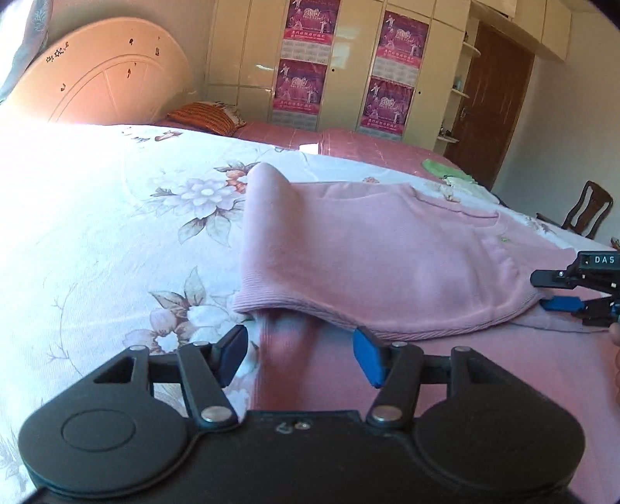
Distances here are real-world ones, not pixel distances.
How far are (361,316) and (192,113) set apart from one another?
1.611 meters

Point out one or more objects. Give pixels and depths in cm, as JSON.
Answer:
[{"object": "floral bedsheet", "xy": [96, 233], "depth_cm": 20.6}]

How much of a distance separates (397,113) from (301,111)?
2.672ft

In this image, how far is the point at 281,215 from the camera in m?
0.242

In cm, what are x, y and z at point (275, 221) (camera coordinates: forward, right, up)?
(23.2, -2.3, 3.4)

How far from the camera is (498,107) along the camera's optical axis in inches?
91.10

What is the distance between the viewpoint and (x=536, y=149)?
2.192m

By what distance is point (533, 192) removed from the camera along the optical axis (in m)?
2.324

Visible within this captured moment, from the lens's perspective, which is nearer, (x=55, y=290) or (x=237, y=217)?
(x=55, y=290)

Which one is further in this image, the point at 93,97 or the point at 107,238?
the point at 93,97

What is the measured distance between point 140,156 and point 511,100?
360.5 cm

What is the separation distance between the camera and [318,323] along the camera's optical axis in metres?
0.175

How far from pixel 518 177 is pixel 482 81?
116.8 cm

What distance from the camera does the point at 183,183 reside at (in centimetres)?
29.6

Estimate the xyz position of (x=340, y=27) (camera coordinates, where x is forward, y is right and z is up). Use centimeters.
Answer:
(168.8, 28.3, 183.9)

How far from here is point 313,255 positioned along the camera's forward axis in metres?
0.226

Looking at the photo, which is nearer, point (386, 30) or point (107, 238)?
point (107, 238)

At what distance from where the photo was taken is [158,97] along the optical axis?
1271 mm
